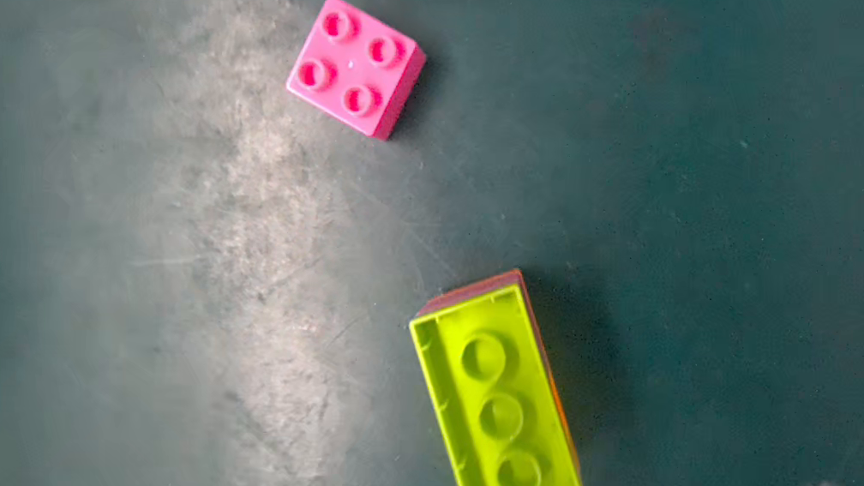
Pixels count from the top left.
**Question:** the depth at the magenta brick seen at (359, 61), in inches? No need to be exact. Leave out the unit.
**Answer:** 7

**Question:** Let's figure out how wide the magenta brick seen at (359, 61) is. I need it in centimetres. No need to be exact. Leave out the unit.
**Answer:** 4

